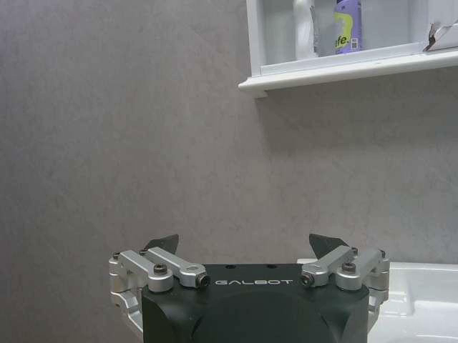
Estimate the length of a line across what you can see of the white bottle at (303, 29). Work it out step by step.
True size ≈ 3.4 cm
Edges: (296, 30), (315, 29)
Size in pixels = √((315 − 296)² + (30 − 29)²) = 19 px
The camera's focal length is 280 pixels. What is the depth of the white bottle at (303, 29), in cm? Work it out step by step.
Depth = focal length × true size / size in pixels = 280 × 3.4 / 19 = 50.1 cm
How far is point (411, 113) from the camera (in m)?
0.532
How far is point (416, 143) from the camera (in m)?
0.537
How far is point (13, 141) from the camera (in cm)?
85.5
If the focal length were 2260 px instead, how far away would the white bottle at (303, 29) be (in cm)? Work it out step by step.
Depth = focal length × true size / size in pixels = 2260 × 3.4 / 19 = 404.4 cm
